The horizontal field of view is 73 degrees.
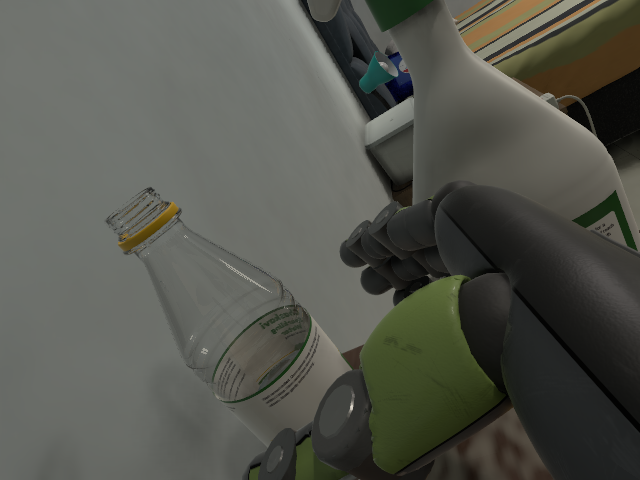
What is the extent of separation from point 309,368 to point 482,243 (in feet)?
0.456

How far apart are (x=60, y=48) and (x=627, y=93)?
1.937m

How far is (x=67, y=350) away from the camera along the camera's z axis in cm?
21.7

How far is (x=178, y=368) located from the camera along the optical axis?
0.274 meters

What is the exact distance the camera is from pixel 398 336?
0.091 metres

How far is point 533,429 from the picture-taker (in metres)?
0.068

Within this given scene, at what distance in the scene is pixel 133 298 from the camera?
26.9 cm

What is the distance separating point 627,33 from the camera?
152.8 centimetres

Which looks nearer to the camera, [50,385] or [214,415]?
[50,385]

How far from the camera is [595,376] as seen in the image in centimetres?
6.0

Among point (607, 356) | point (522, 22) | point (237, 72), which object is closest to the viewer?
point (607, 356)

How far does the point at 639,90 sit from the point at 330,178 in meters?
1.510

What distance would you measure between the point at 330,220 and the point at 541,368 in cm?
62.3

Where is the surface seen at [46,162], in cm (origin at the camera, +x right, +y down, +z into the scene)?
(-16.3, -4.6, 25.8)

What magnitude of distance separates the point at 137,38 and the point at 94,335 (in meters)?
0.314

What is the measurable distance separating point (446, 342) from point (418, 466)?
0.032 m

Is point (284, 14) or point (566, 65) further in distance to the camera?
point (566, 65)

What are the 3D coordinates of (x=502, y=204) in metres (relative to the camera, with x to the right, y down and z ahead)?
(0.045, -0.009, 0.106)

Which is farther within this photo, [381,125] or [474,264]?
[381,125]

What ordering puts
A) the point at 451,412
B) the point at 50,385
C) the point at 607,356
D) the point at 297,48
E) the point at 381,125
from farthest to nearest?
the point at 381,125
the point at 297,48
the point at 50,385
the point at 451,412
the point at 607,356

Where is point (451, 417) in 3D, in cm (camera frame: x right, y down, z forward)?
(2.6, 3.5, 8.6)

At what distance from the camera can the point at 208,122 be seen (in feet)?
1.545

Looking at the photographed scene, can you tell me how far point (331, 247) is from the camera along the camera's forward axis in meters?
0.634
